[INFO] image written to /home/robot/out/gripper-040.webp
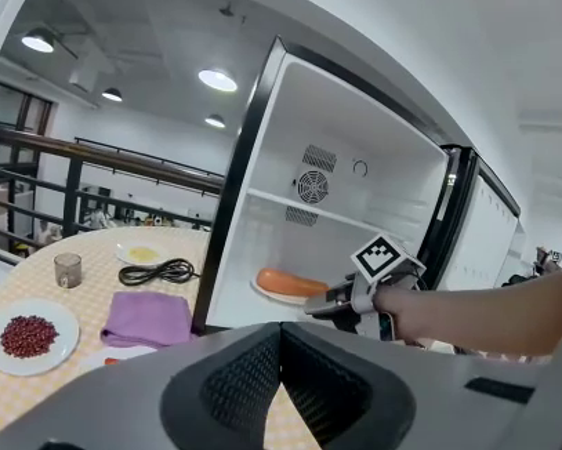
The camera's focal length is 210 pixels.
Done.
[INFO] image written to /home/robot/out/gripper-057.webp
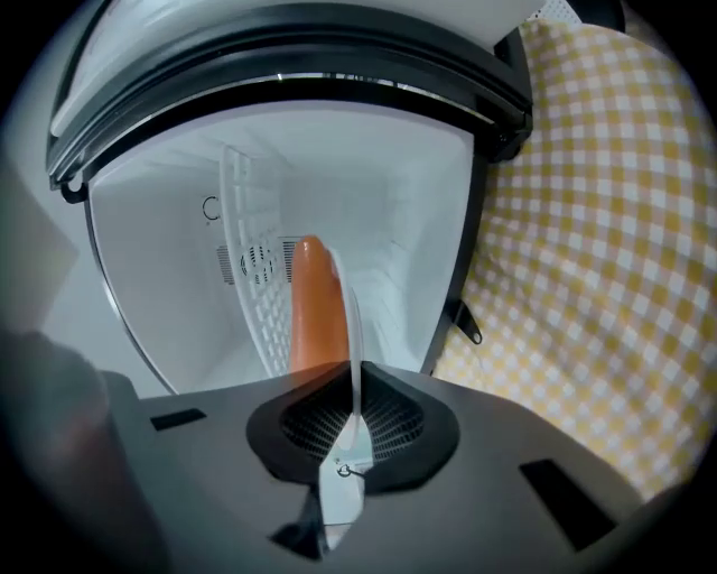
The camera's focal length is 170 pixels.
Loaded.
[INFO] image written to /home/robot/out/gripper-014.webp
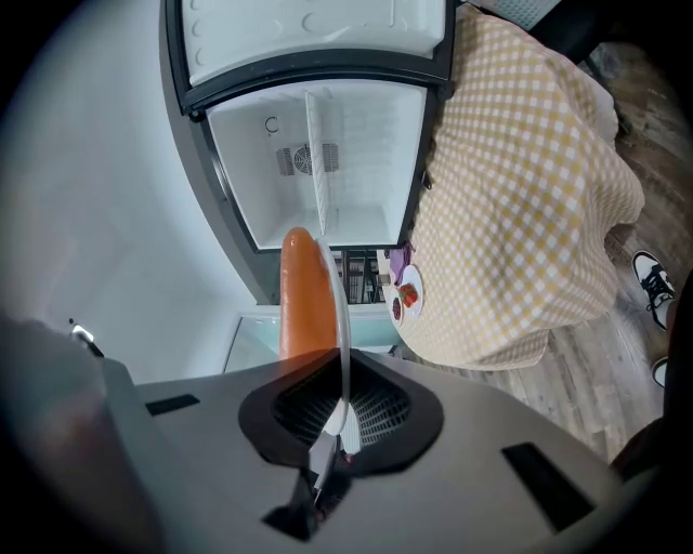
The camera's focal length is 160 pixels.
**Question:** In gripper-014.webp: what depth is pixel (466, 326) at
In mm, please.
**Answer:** 225

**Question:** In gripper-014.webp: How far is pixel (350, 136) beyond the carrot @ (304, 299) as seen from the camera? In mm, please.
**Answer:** 269

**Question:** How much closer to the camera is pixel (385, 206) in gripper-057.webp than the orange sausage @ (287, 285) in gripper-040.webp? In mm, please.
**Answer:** 132

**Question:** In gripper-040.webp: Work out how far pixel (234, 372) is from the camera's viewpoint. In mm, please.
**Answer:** 69

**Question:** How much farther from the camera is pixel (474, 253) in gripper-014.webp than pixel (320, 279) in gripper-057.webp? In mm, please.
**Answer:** 86

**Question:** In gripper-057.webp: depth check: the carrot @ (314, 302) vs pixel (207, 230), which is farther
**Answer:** pixel (207, 230)

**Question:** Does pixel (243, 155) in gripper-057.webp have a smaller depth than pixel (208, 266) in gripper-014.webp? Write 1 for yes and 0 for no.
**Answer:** 1

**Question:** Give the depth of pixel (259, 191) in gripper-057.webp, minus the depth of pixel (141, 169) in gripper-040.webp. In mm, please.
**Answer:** -665

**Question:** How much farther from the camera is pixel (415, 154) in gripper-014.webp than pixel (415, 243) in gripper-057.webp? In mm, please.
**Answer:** 69

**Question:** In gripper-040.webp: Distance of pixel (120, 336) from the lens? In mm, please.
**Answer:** 226

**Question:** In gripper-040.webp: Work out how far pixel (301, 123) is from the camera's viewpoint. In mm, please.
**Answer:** 416

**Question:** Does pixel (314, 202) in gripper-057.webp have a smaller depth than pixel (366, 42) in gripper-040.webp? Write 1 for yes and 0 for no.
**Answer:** 1

